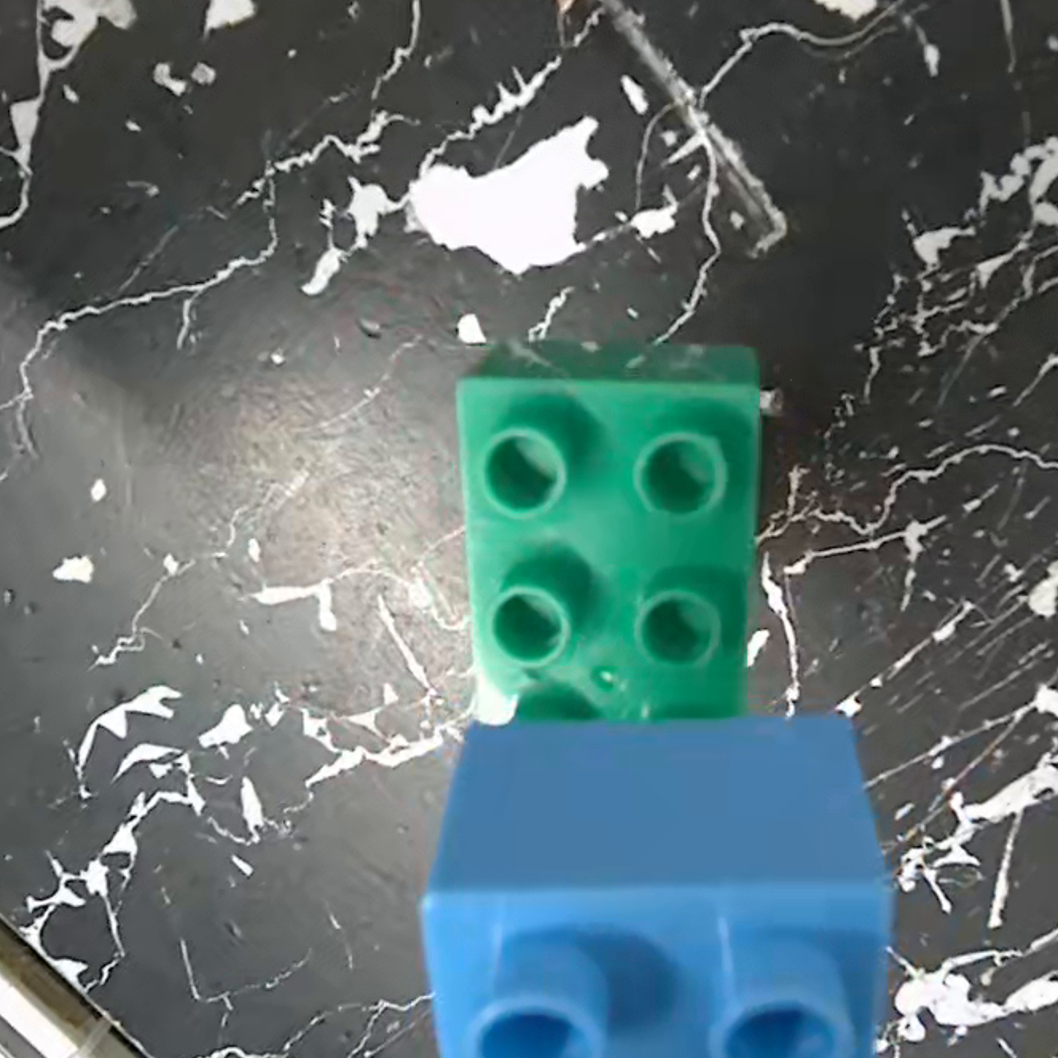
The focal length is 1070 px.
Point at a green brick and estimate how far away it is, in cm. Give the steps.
Position in the image: (611, 442)
Endpoints: (467, 532), (756, 532)
Apparent span = 756 - 467 = 289 px
Real span: about 3.1 cm
Depth = focal length * real span / apparent span = 1070 * 3.1 / 289 = 11.5 cm
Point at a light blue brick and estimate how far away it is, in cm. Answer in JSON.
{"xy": [663, 886], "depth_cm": 7.1}
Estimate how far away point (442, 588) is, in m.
0.24
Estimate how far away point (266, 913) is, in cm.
27.4
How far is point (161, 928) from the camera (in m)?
0.28
